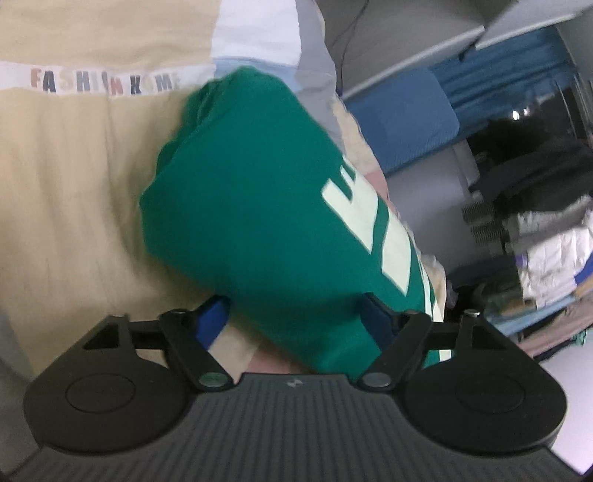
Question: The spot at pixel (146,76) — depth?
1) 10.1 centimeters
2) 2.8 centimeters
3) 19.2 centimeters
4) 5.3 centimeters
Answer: 3

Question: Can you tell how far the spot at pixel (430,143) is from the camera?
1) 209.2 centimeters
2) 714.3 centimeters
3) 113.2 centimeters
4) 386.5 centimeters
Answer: 3

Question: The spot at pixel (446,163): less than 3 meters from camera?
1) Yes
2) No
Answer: 1

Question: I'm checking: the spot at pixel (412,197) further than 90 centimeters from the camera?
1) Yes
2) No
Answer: 1

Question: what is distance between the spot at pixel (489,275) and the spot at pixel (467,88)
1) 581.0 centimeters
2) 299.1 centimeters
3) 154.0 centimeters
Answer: 3

